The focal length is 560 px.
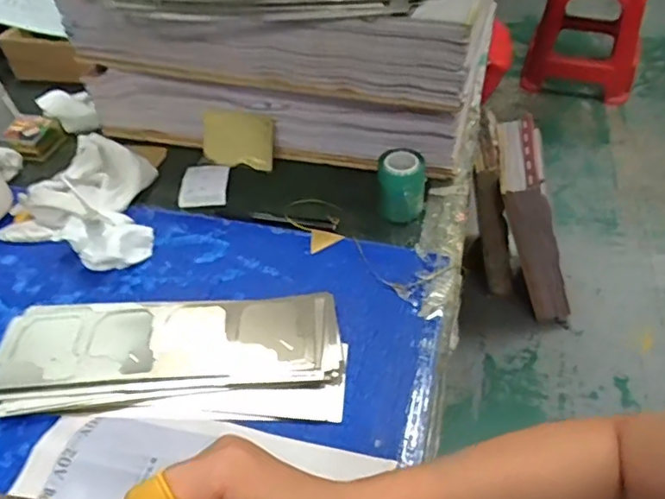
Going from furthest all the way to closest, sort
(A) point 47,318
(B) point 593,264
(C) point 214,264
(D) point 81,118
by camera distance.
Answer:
(B) point 593,264
(D) point 81,118
(C) point 214,264
(A) point 47,318

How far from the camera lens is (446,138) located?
60.7 cm

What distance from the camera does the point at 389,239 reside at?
0.595m

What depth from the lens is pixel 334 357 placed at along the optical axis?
484 mm

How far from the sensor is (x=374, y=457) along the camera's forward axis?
0.422 m

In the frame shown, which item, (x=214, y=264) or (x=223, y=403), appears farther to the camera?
(x=214, y=264)

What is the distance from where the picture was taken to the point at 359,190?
2.115ft

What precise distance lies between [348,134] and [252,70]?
0.414ft

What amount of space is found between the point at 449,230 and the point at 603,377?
90.0 cm

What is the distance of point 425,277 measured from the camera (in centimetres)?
54.8

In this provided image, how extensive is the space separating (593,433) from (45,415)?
0.420m

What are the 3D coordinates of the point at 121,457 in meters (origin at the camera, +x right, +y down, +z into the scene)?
(-0.159, 0.157, 0.437)

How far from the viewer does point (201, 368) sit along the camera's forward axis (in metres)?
0.471

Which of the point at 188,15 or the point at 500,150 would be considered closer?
the point at 188,15

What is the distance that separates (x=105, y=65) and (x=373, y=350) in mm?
454

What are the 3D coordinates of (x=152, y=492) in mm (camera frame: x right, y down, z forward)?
(-81, 110, 261)

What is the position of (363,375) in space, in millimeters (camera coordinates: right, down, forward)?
(27, 107, 474)

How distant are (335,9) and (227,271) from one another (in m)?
0.280

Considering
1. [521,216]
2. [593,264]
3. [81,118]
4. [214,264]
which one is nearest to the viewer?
[214,264]

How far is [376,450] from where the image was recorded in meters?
0.426

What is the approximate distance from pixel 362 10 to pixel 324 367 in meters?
0.338

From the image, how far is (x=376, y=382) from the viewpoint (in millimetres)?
469

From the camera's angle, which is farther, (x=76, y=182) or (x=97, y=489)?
(x=76, y=182)
